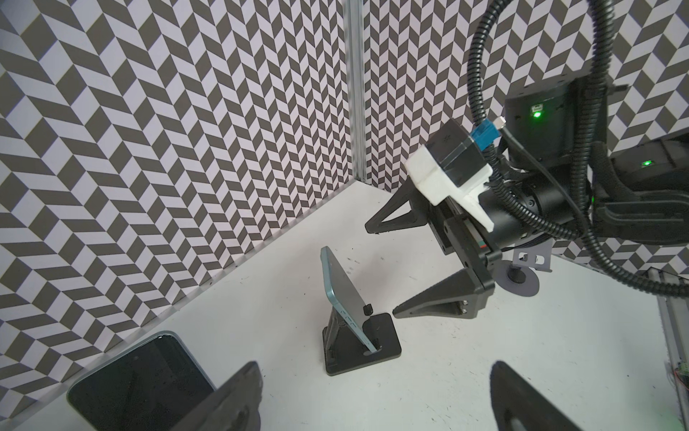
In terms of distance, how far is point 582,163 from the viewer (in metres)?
0.18

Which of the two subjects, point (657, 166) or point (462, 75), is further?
point (462, 75)

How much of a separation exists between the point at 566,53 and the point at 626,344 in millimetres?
451

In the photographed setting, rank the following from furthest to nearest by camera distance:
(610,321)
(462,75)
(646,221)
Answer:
(462,75) → (610,321) → (646,221)

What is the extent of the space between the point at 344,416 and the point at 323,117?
560 mm

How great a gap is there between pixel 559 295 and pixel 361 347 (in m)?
0.37

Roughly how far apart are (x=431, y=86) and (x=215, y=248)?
22.13 inches

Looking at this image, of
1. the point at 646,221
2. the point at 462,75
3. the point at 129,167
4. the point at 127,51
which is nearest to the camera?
the point at 646,221

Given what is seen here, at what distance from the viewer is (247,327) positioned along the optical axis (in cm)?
39.8

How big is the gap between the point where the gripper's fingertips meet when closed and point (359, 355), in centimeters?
28.7

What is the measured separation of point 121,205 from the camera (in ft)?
1.13

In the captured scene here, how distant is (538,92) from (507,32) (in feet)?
1.18

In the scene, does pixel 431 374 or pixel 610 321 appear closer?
pixel 431 374

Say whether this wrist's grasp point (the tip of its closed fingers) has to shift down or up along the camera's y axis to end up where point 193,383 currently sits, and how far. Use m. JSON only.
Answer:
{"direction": "down", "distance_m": 0.080}

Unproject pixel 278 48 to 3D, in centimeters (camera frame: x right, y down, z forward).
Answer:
(-16.6, -31.6, 43.9)

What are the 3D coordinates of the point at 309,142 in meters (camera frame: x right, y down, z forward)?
(-0.143, -0.205, 0.575)

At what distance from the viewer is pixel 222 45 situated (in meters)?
0.37

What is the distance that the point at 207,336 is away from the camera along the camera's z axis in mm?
388

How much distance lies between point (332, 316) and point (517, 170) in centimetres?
27.0

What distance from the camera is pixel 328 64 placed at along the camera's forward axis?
0.54 metres

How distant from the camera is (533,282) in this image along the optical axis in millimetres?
460

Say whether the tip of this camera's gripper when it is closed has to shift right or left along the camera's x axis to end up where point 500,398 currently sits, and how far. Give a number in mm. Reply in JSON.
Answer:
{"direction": "right", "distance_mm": 44}

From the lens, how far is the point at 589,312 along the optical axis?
417 millimetres

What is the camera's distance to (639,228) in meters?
0.18

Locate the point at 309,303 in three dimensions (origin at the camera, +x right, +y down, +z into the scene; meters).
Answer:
(-0.109, 0.116, 0.431)

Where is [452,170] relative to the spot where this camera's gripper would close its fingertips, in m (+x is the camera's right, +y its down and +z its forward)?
(0.058, -0.093, 0.074)

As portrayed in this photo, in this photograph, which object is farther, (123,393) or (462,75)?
(462,75)
